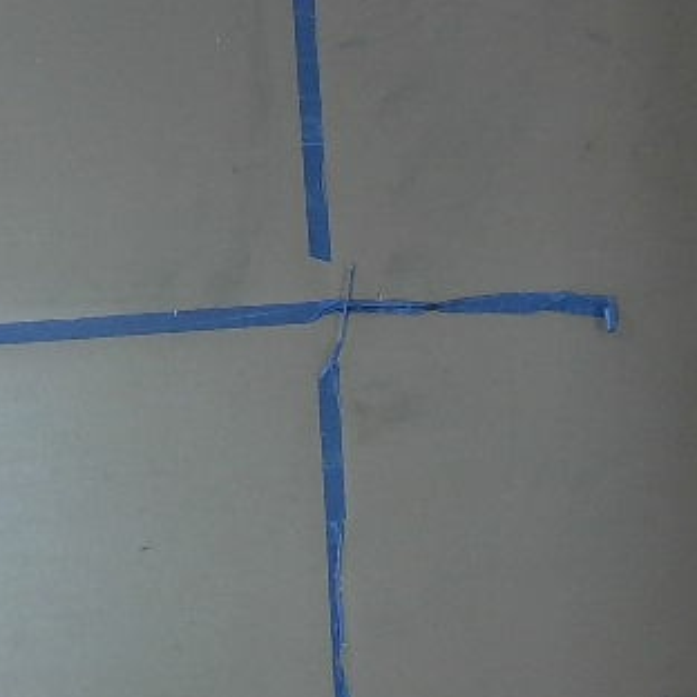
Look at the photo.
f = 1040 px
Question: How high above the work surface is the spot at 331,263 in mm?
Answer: 0 millimeters

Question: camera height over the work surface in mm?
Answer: 484 millimeters

